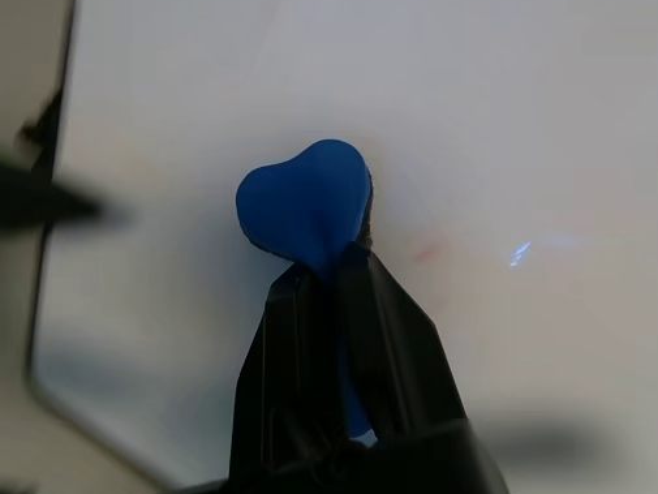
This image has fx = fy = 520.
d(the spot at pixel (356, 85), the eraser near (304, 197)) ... 2.5 in
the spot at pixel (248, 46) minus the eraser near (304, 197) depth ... 2.4 in
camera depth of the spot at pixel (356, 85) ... 6.7 in
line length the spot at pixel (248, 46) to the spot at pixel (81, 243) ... 4.5 in
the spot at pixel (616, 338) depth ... 5.7 in
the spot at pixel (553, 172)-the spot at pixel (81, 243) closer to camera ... the spot at pixel (553, 172)
